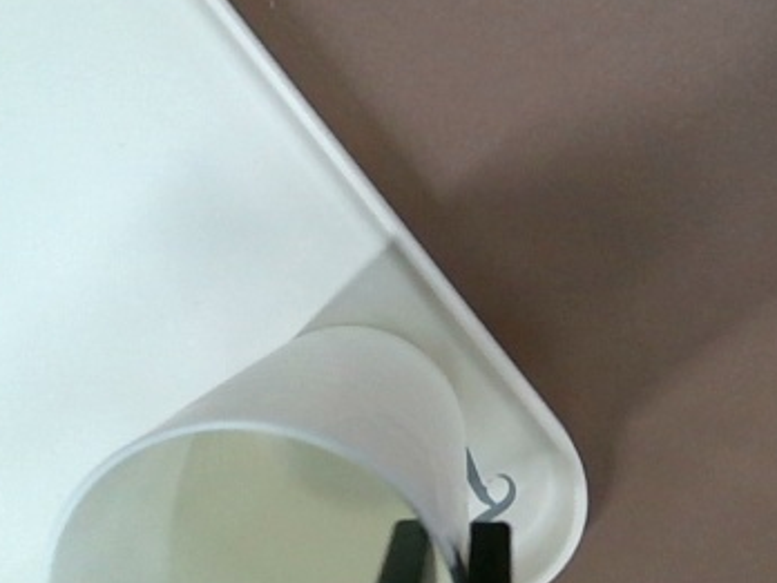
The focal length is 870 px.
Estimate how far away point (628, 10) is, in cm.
20.1
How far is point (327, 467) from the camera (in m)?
0.228
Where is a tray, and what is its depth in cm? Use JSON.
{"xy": [72, 204], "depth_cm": 21.3}
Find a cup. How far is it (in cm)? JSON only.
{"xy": [242, 519], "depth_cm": 19.9}
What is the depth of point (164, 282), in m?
0.216
